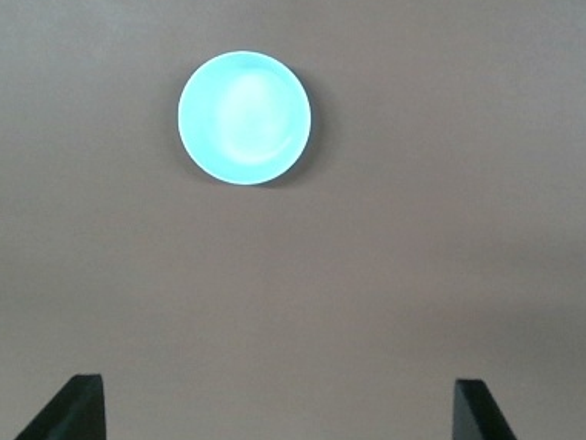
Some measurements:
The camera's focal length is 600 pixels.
distance camera the blue bowl at [246, 117]
(A) 110.9 centimetres
(B) 214.5 centimetres
(C) 57.4 centimetres
(D) 29.7 centimetres
C
Find the depth of the spot at [440, 322].
(A) 30.6 centimetres
(B) 60.7 centimetres
B
Give the depth of the spot at [39, 225] relative to the camera.
(A) 35.3 centimetres
(B) 61.7 centimetres
B
